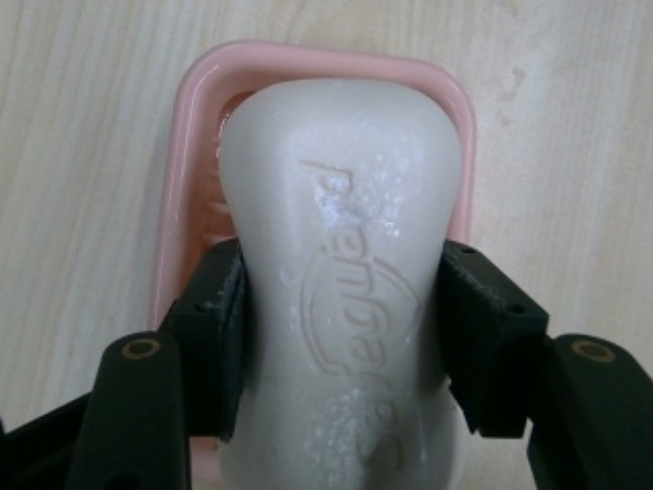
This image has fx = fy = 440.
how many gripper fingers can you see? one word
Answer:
Two
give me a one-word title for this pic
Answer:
Soap
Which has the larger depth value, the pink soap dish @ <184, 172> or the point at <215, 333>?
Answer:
pink soap dish @ <184, 172>
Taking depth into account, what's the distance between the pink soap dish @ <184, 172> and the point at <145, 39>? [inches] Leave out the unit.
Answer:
2.5
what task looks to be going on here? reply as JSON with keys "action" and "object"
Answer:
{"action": "gripping", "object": "bar of soap"}
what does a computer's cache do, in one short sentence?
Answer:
It keeps recently or frequently used data close by so it can be accessed faster.
